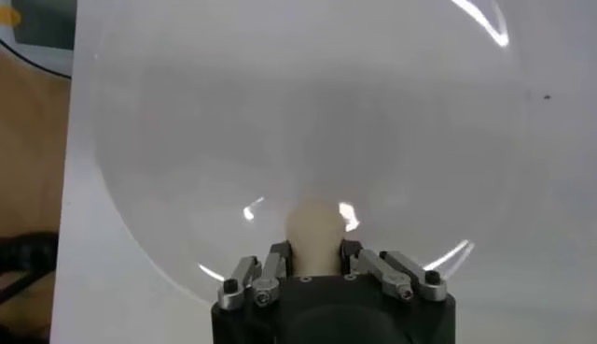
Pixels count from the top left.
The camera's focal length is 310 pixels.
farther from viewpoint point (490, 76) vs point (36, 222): point (36, 222)
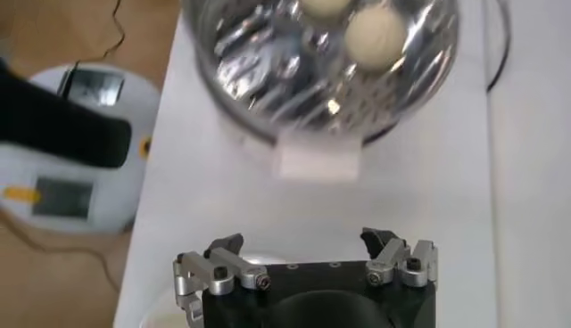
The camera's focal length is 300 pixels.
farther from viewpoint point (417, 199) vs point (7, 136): point (7, 136)
